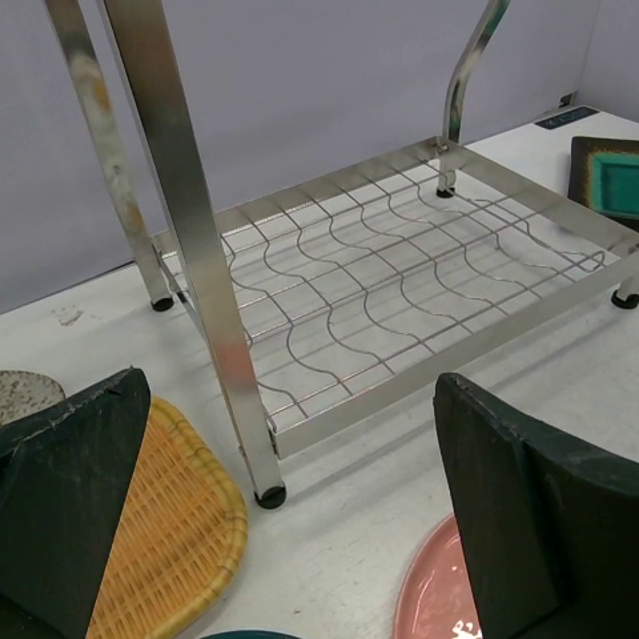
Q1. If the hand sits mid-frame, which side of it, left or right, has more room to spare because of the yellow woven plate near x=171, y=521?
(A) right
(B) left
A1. A

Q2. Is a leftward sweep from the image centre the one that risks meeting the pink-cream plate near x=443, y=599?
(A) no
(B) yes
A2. A

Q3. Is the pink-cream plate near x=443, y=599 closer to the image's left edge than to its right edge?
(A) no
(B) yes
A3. A

